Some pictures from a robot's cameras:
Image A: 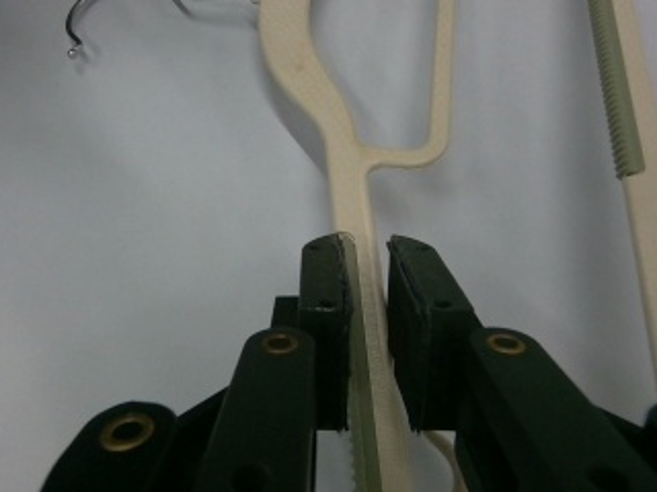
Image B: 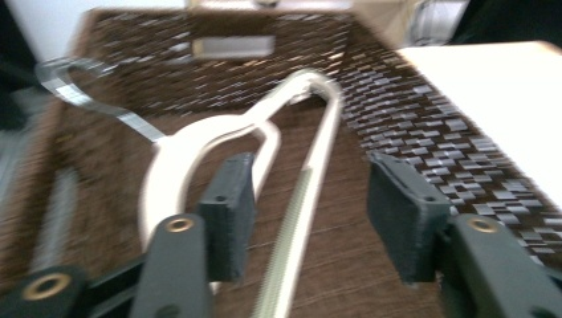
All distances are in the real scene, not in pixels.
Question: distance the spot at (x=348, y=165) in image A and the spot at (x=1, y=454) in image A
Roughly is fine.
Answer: 121 mm

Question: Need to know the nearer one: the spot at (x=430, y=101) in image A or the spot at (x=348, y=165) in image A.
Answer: the spot at (x=348, y=165) in image A

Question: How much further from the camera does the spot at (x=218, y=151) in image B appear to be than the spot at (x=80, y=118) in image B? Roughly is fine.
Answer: 107 mm

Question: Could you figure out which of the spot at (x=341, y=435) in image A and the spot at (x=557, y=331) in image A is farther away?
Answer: the spot at (x=557, y=331) in image A

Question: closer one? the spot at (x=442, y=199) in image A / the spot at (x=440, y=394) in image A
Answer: the spot at (x=440, y=394) in image A

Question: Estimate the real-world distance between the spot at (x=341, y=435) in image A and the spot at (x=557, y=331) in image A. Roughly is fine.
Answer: 68 mm

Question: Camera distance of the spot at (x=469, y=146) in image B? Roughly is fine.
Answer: 196 mm

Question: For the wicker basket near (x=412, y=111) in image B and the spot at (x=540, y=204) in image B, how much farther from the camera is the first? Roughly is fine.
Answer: 87 mm

